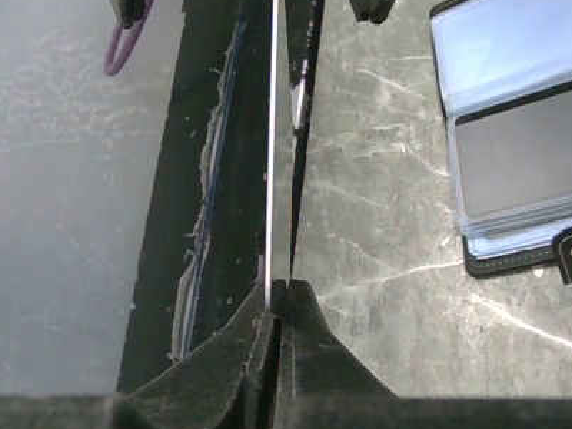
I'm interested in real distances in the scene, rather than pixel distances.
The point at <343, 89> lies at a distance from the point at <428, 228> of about 4 inches.
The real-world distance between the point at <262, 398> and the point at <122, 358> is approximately 14 inches.
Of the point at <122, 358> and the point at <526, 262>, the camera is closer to the point at <526, 262>.
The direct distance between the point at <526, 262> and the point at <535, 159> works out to 2 inches.
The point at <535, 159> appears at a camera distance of 11 inches.
